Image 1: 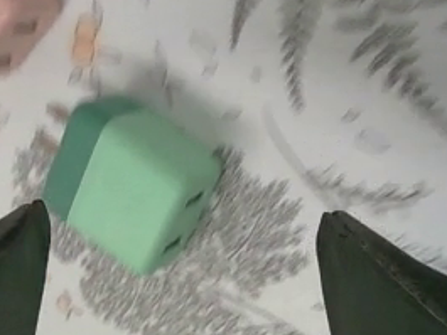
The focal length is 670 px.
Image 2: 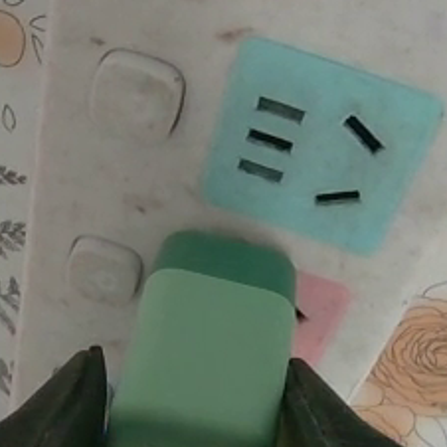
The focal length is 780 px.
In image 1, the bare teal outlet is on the left.
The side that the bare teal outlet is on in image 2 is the right.
